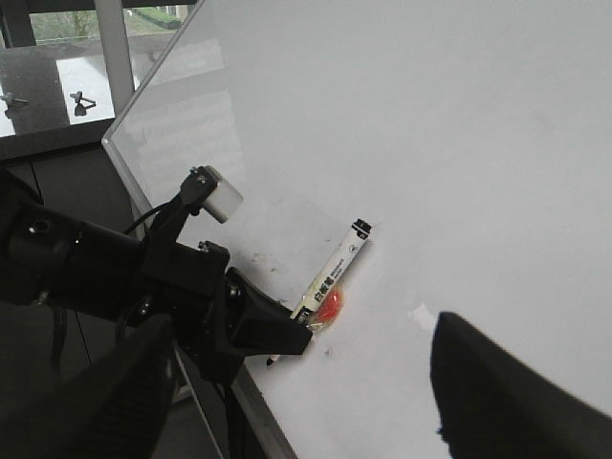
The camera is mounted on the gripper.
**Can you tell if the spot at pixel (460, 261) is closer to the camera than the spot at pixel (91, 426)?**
No

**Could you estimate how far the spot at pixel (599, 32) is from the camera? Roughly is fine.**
The spot at pixel (599, 32) appears at a camera distance of 12 inches.

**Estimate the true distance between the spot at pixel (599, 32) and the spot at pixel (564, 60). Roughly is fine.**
The spot at pixel (599, 32) and the spot at pixel (564, 60) are 1 inch apart.

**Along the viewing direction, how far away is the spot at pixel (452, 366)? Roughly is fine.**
The distance from the camera to the spot at pixel (452, 366) is 4 inches.

